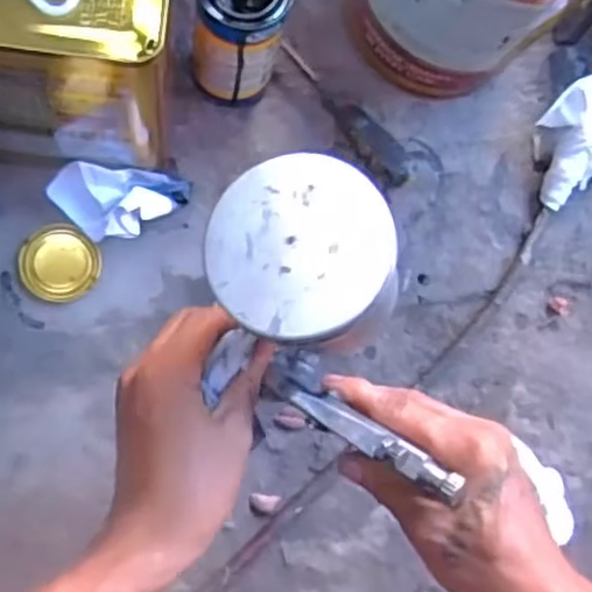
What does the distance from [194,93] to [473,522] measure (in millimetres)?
436

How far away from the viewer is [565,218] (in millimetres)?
688

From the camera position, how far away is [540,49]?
0.71 metres

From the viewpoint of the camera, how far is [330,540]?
2.145 feet

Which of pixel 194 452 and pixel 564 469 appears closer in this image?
pixel 194 452

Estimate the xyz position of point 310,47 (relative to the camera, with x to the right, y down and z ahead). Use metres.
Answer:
(0.013, -0.232, 0.693)

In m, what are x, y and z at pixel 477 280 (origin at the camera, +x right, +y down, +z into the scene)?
(0.159, -0.015, 0.679)

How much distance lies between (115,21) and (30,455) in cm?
36.3

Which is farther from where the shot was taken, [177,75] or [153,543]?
[177,75]

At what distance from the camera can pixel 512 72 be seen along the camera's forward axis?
707 millimetres

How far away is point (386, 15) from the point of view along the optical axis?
596 mm

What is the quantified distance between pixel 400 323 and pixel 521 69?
0.868ft

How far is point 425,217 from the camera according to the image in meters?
0.68

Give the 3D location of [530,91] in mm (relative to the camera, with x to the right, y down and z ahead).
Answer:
(215, -189, 703)

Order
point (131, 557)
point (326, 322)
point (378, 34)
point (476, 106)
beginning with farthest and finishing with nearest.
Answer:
1. point (476, 106)
2. point (378, 34)
3. point (131, 557)
4. point (326, 322)

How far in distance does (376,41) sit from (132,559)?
0.46 meters

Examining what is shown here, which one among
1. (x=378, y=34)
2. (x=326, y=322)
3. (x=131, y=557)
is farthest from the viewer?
(x=378, y=34)

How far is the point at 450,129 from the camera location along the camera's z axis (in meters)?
0.70

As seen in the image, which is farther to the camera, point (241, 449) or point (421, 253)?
point (421, 253)

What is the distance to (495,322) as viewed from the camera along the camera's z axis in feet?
2.23

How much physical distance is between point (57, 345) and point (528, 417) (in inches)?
16.18

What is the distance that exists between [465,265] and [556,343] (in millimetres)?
106

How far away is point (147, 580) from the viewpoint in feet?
1.19
